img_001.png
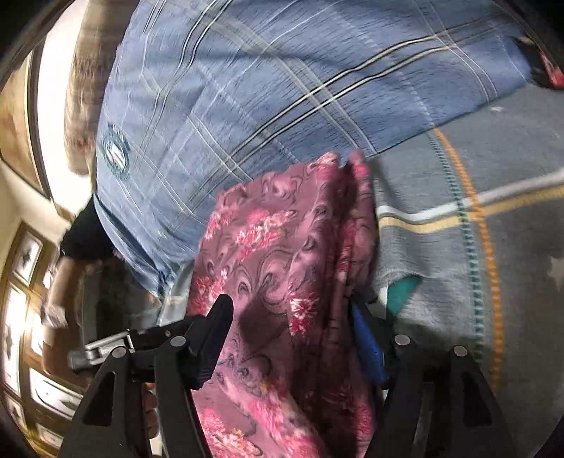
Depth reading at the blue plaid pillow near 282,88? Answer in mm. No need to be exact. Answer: 190mm.
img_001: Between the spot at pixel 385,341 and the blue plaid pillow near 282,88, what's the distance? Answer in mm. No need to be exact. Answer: 237mm.
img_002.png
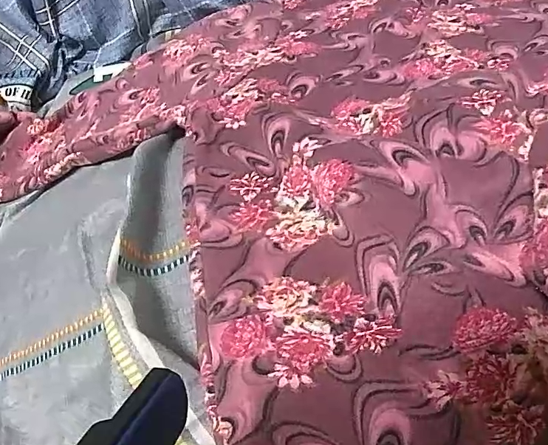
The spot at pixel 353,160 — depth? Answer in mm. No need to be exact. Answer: 232mm.
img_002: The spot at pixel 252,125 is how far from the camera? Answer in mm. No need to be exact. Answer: 285mm.
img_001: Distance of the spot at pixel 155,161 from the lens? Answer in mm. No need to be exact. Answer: 328mm.
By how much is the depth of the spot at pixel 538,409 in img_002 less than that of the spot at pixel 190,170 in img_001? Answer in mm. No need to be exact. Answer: 183mm.
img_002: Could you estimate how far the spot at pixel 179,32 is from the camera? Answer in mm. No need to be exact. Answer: 448mm.
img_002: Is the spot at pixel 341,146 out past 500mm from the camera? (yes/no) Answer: No.
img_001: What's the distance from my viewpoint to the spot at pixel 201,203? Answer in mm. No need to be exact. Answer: 361mm.
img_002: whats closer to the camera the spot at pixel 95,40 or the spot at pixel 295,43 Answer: The spot at pixel 295,43.
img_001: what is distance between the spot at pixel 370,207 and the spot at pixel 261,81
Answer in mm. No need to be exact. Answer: 180mm.
